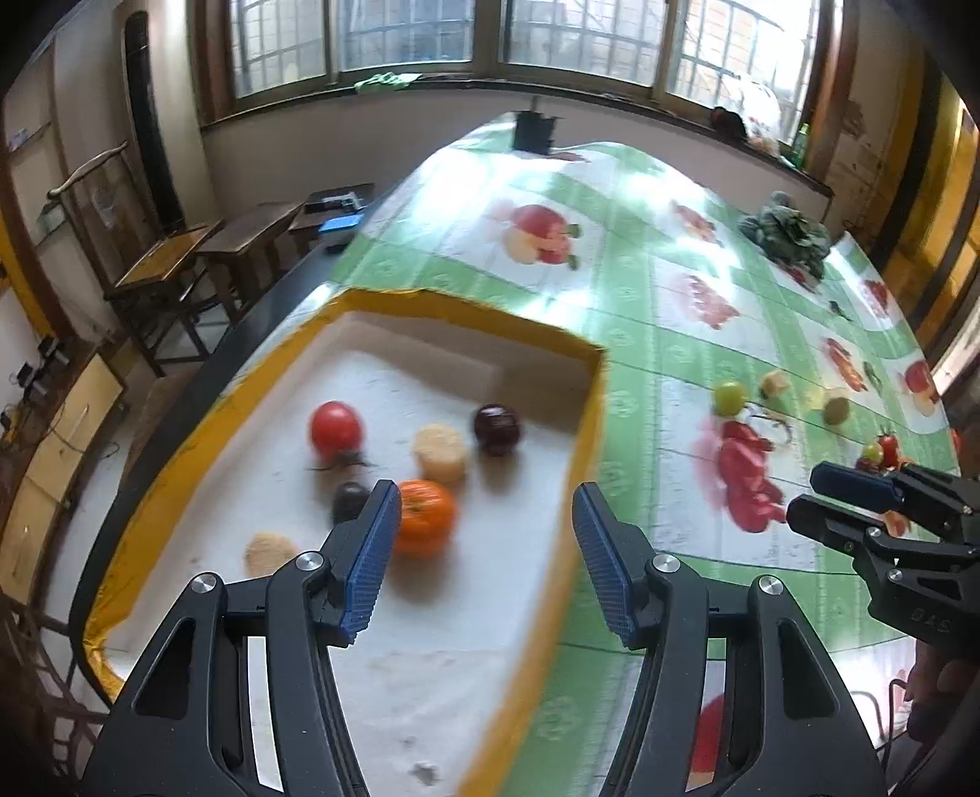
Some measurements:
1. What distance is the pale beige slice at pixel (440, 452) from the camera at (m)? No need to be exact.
0.19 meters
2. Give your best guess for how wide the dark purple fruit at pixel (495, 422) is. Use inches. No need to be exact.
1 inch
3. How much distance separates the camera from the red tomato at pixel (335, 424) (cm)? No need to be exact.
18 centimeters
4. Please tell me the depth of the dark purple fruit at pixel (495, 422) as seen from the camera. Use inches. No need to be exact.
8 inches
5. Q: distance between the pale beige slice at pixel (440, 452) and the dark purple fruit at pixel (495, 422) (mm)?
33 millimeters
